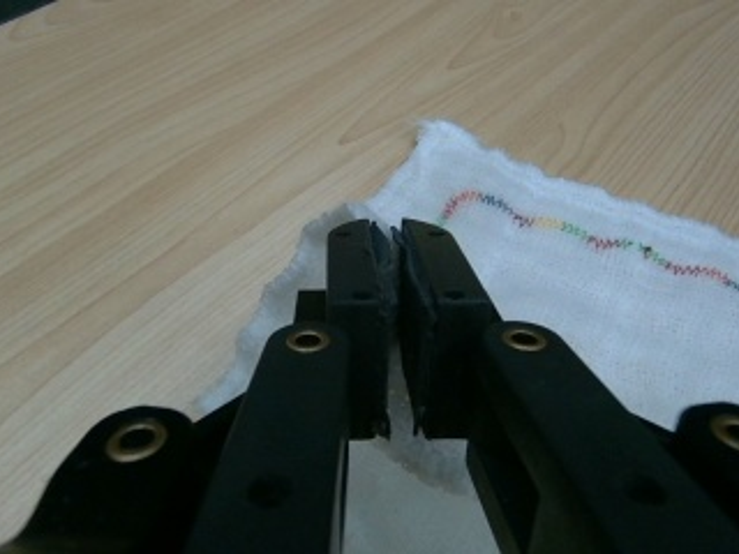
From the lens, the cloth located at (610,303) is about 18.6 cm away.
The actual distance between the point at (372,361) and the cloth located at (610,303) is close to 13.5 cm.
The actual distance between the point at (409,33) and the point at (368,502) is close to 22.8 cm.
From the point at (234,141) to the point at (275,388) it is 17.4 cm.
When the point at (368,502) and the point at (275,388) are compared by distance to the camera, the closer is the point at (275,388).
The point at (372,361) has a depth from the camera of 8.3 cm.
